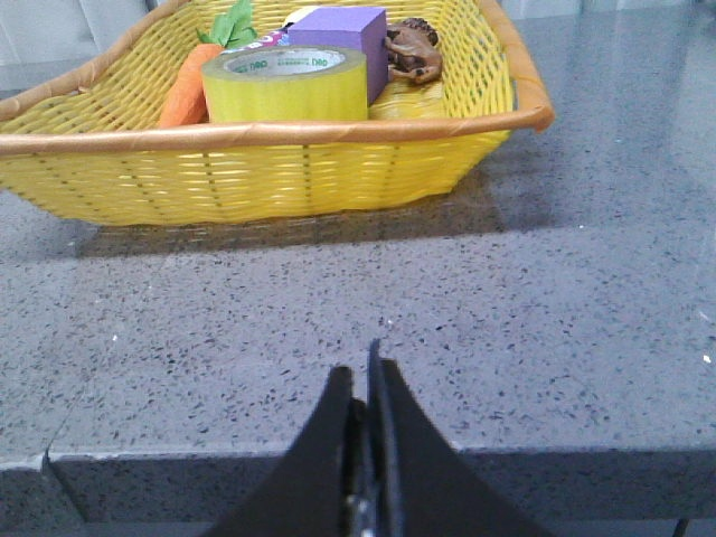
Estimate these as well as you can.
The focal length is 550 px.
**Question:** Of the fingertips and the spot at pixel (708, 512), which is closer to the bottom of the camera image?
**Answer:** the spot at pixel (708, 512)

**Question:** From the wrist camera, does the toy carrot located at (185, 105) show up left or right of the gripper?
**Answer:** left

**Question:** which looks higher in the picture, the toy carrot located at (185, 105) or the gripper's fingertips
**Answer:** the toy carrot located at (185, 105)

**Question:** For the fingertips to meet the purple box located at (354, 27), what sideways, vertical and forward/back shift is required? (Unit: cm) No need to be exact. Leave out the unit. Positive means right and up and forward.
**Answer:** [-1, 9, 34]

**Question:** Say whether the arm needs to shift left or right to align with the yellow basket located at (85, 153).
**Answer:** left

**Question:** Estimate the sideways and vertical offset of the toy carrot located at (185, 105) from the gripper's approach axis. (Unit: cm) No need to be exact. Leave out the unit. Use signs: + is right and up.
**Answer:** [-13, 3]

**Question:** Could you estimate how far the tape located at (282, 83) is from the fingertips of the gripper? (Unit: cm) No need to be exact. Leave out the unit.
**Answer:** 25

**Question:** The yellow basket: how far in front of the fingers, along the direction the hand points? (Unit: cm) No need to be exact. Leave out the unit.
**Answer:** 16

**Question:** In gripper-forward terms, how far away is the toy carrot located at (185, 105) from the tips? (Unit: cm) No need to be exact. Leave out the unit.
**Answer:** 33

